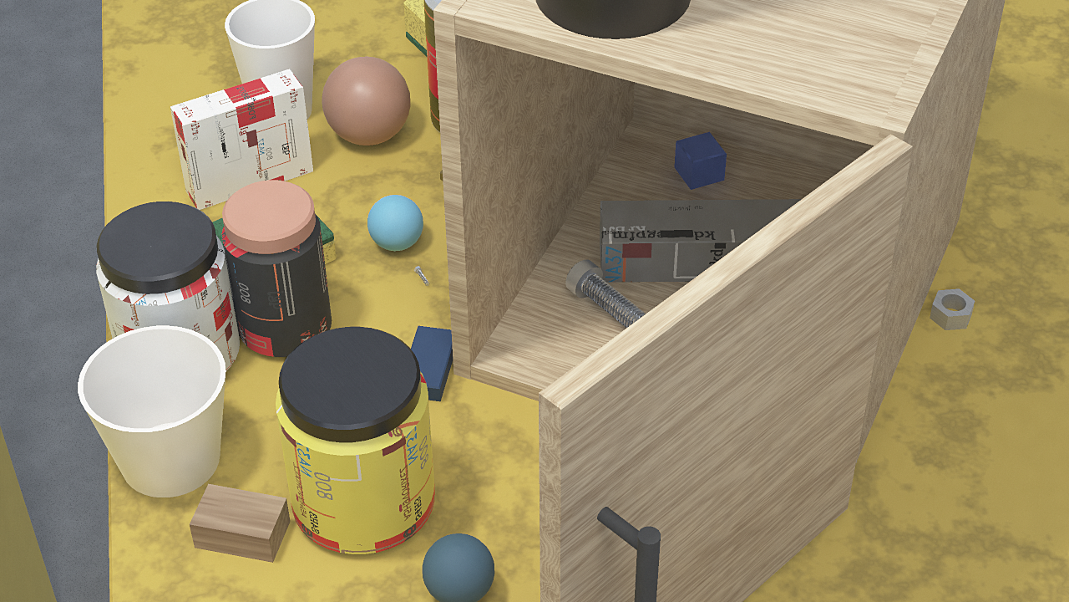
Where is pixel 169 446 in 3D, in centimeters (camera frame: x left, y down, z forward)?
(22.0, 8.7, 108.4)

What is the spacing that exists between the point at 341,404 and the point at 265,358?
0.666 feet

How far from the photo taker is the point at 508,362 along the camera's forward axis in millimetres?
1194

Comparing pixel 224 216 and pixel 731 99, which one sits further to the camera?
pixel 224 216

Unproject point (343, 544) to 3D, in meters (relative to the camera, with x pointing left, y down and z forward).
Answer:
(0.115, 0.147, 1.085)

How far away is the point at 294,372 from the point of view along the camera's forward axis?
41.15 inches

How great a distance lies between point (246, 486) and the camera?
1136mm

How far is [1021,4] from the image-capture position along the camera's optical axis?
1502 millimetres

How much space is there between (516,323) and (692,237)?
13.3 centimetres

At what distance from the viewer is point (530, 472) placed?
44.98 inches

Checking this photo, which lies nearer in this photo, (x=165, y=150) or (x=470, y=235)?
(x=470, y=235)

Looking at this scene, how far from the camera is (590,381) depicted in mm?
798

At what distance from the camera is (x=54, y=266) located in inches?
103.64

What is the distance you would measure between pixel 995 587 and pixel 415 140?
0.559 m

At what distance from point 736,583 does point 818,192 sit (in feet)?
0.879

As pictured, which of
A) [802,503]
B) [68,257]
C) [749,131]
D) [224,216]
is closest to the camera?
[802,503]

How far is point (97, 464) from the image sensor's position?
236.1 cm

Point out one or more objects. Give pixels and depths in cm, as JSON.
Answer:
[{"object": "ball", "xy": [395, 222], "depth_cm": 126.3}, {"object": "cup", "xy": [157, 395], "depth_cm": 115.6}]
